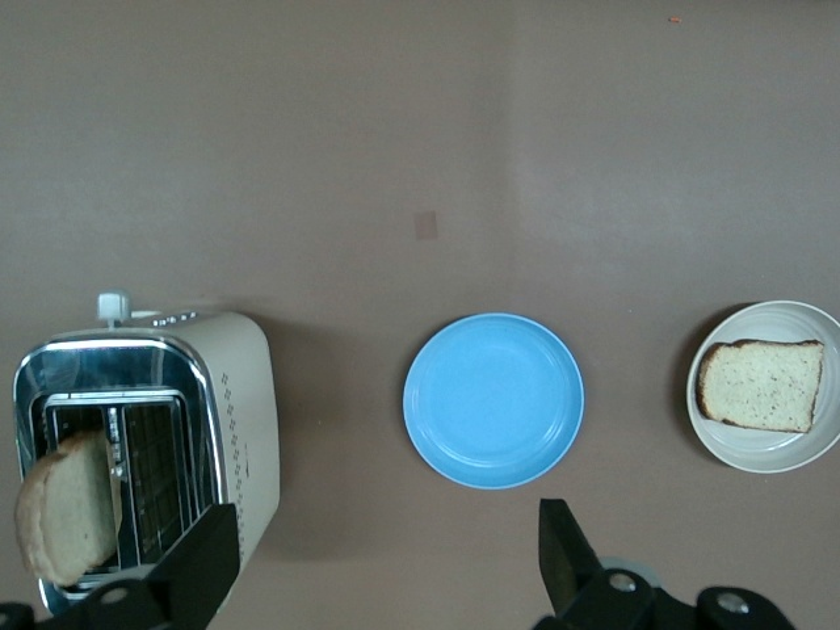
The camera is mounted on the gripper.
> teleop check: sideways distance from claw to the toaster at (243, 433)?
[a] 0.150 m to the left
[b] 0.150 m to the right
[a] 0.150 m to the left
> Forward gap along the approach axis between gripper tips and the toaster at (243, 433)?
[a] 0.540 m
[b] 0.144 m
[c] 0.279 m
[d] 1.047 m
[c] 0.279 m
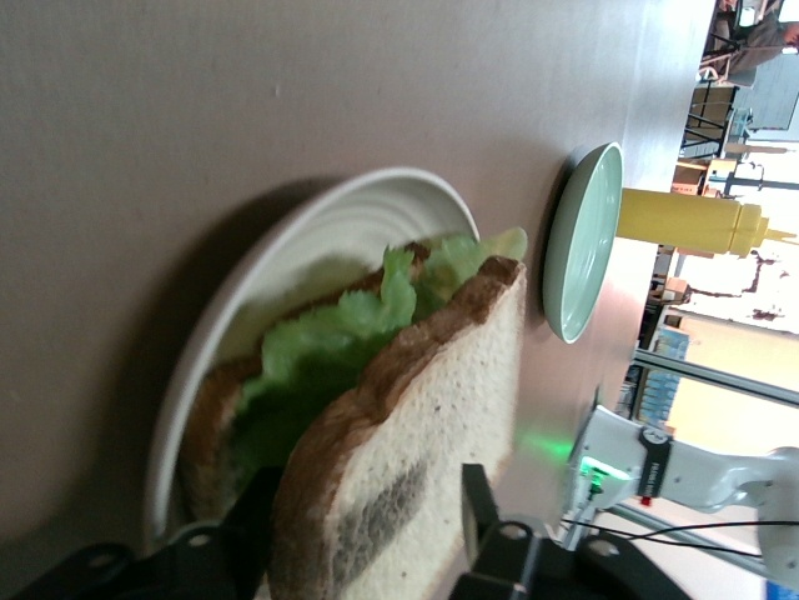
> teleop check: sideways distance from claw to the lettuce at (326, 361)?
0.016 m to the left.
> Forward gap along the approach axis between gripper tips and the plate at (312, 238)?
0.015 m.
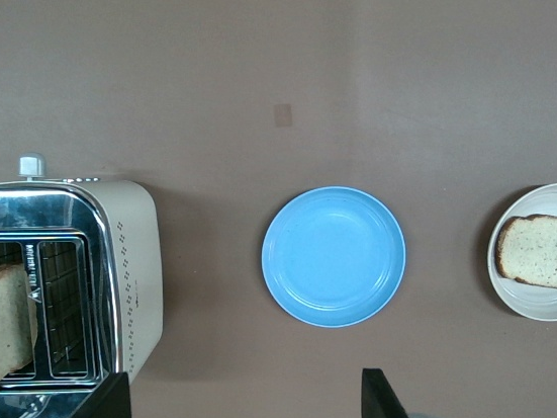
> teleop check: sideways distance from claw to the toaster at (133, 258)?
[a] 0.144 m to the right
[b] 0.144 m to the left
[b] 0.144 m to the left
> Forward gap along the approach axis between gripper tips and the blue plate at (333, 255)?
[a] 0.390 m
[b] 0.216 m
[a] 0.390 m
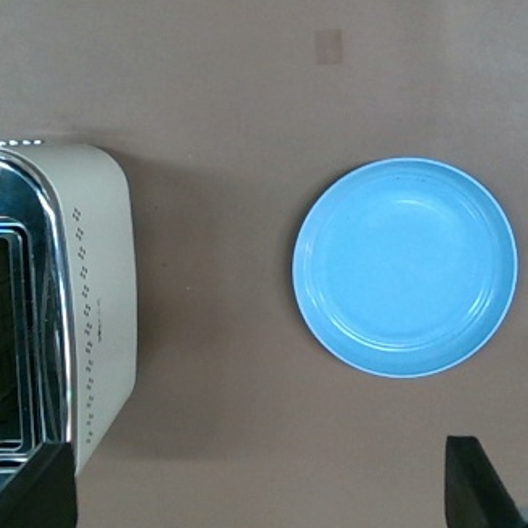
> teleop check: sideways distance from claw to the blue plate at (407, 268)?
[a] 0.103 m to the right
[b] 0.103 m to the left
[a] 0.103 m to the right
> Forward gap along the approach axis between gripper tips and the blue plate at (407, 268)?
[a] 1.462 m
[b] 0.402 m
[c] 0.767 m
[b] 0.402 m
